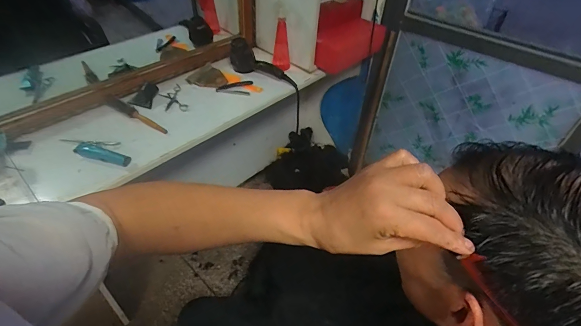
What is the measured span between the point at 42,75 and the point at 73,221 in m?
1.071

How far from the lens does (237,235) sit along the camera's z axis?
311mm

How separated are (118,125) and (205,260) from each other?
753 mm

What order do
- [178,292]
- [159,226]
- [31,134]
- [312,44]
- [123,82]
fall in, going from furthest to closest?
[178,292] > [312,44] > [123,82] > [31,134] > [159,226]

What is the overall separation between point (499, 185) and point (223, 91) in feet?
3.255

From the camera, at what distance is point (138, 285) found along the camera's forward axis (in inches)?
53.14

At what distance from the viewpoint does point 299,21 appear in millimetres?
1183

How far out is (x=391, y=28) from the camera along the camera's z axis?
1348mm

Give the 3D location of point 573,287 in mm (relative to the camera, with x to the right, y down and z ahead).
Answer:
(196, 87, 229)

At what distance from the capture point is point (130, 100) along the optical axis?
104.4cm

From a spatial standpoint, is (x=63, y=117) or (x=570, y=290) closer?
(x=570, y=290)

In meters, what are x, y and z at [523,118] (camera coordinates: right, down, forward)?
(0.890, -0.172, 1.267)

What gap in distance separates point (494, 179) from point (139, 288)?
141.1 cm

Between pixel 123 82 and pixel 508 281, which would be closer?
pixel 508 281

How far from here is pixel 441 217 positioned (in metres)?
0.249

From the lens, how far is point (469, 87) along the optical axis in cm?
135.4

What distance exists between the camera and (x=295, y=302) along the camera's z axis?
0.790 m

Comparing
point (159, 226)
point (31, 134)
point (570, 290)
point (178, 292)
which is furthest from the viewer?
point (178, 292)

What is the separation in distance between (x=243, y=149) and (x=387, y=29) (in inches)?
34.40

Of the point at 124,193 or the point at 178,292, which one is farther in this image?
the point at 178,292

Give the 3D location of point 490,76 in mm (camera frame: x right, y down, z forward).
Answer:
(774, -335, 1278)

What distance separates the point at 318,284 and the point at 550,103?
1100 millimetres

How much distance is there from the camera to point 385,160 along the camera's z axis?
27.7 centimetres
